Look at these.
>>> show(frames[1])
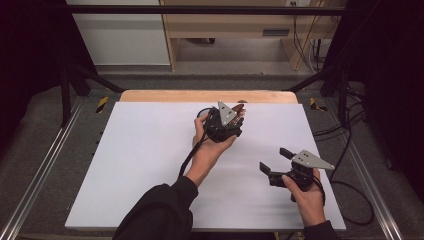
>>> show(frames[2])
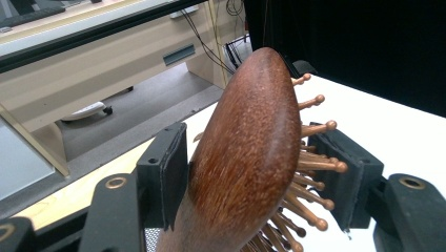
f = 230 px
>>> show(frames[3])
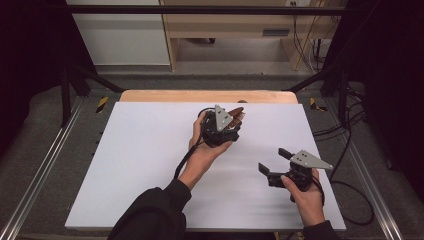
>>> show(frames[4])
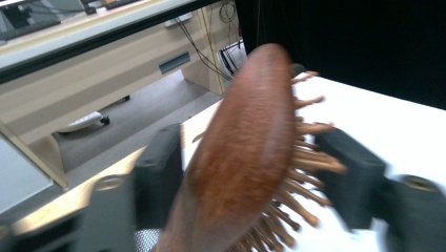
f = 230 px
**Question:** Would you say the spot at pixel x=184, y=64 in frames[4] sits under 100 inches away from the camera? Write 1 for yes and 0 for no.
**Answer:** 1

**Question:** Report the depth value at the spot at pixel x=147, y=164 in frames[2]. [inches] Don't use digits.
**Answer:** three inches

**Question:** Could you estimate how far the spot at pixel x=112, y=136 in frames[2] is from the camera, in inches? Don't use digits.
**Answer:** sixty inches

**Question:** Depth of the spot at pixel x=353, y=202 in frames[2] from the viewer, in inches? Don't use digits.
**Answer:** three inches

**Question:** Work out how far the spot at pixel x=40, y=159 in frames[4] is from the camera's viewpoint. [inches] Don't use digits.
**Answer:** forty-six inches

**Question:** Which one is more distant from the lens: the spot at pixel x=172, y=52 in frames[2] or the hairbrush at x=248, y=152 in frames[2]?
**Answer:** the spot at pixel x=172, y=52 in frames[2]

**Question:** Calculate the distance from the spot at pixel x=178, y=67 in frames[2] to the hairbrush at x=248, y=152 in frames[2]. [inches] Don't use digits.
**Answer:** eighty-eight inches

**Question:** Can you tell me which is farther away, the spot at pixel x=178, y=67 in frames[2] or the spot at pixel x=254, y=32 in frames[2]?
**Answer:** the spot at pixel x=178, y=67 in frames[2]

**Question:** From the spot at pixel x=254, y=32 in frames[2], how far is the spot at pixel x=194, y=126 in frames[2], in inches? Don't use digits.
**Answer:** forty inches

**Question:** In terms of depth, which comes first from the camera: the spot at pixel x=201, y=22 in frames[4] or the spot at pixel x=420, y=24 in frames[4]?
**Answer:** the spot at pixel x=420, y=24 in frames[4]

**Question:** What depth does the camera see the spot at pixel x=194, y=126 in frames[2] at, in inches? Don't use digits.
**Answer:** seventeen inches

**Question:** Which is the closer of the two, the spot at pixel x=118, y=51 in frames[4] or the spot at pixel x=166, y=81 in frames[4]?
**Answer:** the spot at pixel x=118, y=51 in frames[4]

